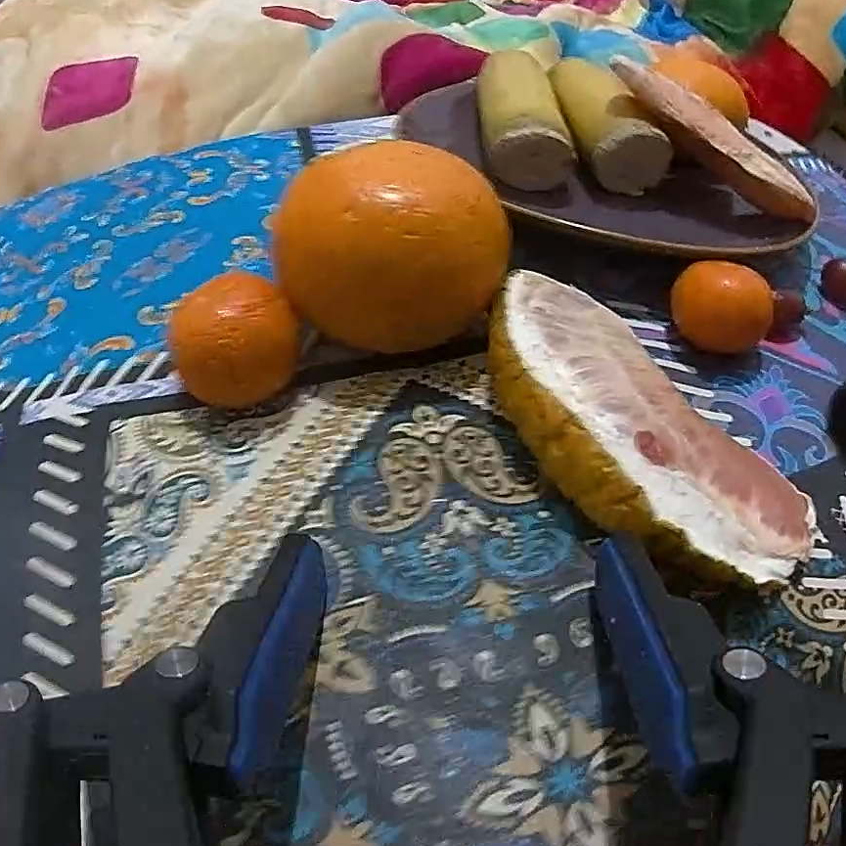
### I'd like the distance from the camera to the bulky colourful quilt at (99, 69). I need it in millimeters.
415 mm or so.

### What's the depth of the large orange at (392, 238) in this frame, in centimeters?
Depth: 14.3 cm.

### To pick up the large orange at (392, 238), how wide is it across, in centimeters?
Something like 6.3 cm.

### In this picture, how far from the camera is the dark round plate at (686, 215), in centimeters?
Depth: 23.7 cm.

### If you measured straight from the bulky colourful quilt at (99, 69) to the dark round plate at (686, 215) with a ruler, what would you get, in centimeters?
Just about 51.1 cm.

